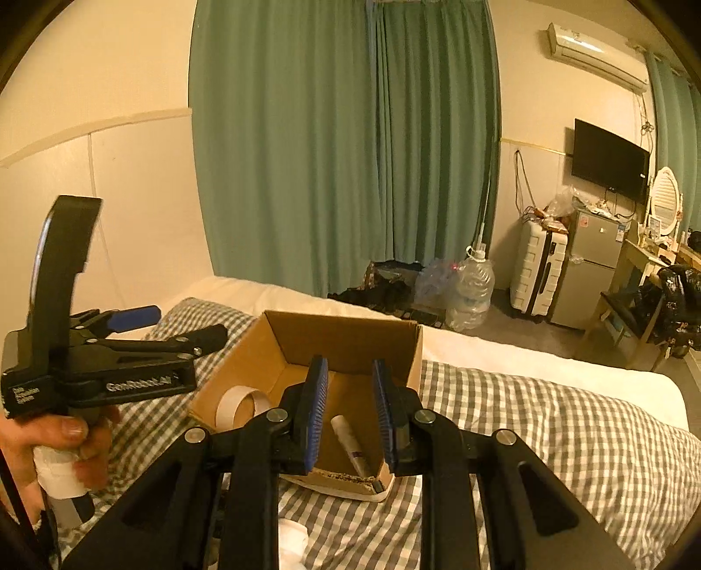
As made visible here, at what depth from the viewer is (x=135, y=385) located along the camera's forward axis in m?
0.103

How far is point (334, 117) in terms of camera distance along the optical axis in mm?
1286

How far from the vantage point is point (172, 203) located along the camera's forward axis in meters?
0.621

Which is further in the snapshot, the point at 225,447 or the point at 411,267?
the point at 411,267

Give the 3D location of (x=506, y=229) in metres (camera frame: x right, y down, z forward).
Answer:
(1.178, -0.494, 1.763)

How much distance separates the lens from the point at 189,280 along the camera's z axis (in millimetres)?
740

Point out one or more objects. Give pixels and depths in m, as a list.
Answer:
- small white tube (351, 447): 0.280 m
- checked blanket (548, 430): 0.249 m

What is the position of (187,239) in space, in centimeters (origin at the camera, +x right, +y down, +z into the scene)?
(-49.7, -16.7, 70.4)

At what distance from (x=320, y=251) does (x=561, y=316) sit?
5.438 feet

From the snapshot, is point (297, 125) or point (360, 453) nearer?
point (360, 453)

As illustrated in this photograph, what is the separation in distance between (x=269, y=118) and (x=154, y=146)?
55.1 centimetres

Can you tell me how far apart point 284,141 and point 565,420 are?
1287 millimetres

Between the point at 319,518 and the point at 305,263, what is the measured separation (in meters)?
1.269

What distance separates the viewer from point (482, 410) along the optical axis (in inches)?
11.85

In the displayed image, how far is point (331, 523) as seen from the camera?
0.213 metres

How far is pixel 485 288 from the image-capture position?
1.420 metres

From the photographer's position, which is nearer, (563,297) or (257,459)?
(257,459)

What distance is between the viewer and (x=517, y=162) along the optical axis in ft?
4.935
